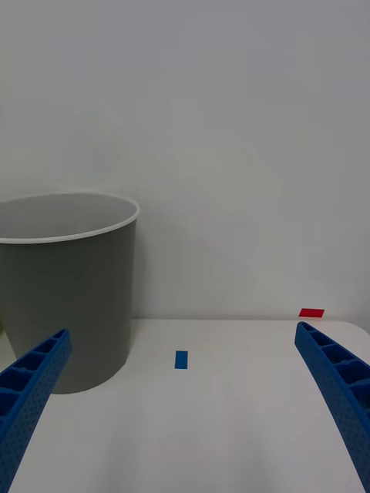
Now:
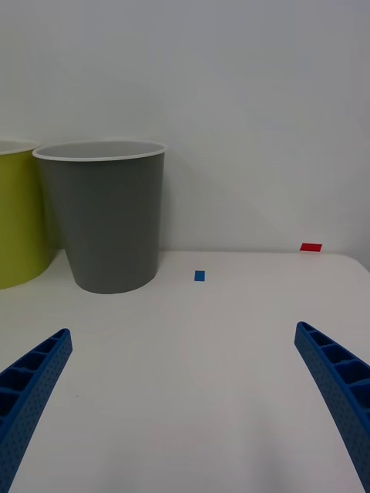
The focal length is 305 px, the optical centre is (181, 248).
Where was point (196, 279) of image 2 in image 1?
[177, 365]
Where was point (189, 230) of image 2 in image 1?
[169, 295]
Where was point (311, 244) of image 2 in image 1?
[312, 309]
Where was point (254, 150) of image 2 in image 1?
[247, 206]
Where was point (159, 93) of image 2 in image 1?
[134, 138]
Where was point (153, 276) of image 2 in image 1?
[125, 361]
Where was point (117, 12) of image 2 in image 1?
[82, 42]
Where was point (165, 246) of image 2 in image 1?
[139, 313]
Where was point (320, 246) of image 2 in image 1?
[321, 311]
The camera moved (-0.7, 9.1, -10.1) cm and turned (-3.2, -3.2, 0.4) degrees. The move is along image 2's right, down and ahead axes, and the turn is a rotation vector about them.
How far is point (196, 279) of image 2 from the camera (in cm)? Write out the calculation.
Same point in image 1: (177, 365)
Lens distortion: small
Without the rotation = (177, 365) rotated by (3.2, 3.2, -0.4) degrees = (195, 346)
Shift in y = 346 − 279 = 67 px
Pixels from centre = 346 − 248 = 98 px
Depth = (focal length × move down − pixels from centre × move ahead) ÷ shift = (305 × 9.1 − 98 × (-10.1)) ÷ 67 = (2775.5 − (-989.8)) ÷ 67 = 3765.3 ÷ 67 = 56.2 cm
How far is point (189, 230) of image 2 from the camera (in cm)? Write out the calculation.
Same point in image 1: (169, 295)
Lens distortion: small
Without the rotation = (169, 295) rotated by (3.2, 3.2, -0.4) degrees = (186, 278)
Shift in y = 278 − 230 = 48 px
Pixels from centre = 278 − 248 = 30 px
Depth = (focal length × move down − pixels from centre × move ahead) ÷ shift = (305 × 9.1 − 30 × (-10.1)) ÷ 48 = (2775.5 − (-303)) ÷ 48 = 3078.5 ÷ 48 = 64.1 cm
